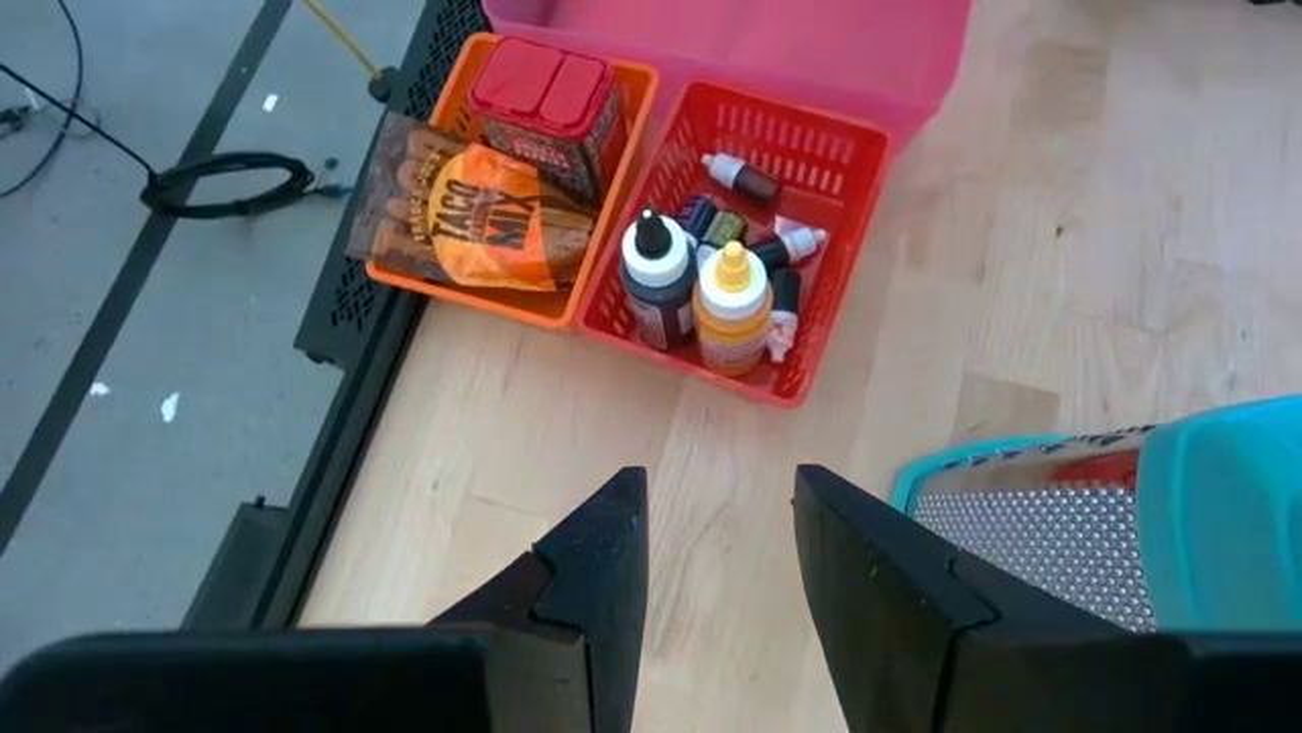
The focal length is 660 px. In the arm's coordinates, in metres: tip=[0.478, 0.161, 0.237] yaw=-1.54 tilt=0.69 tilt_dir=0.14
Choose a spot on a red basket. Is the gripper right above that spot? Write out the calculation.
Red basket: pixel (845, 151)
Going straight down, the gripper lands at: (721, 565)
Offset right in the picture ≈ 0.070 m
Offset up in the picture ≈ 0.201 m
Picture right, in the arm's axes = (cos(yaw), sin(yaw)) = (cos(-1.54), sin(-1.54)) = (0.031, -1.000)
Picture up, in the arm's axes = (-sin(yaw), cos(yaw)) = (1.000, 0.031)
Move = offset right × picture right + offset up × picture up = 0.070 × (0.031, -1.000) + 0.201 × (1.000, 0.031) = (0.203, -0.064) m
Goal = tip + move = (0.478, 0.161) + (0.203, -0.064) = (0.681, 0.097) m
Length of the move = √(0.203² + (-0.064)²) = 0.213 m
Lined up (within 0.02 m)? 0.213 ≥ 0.02, so no
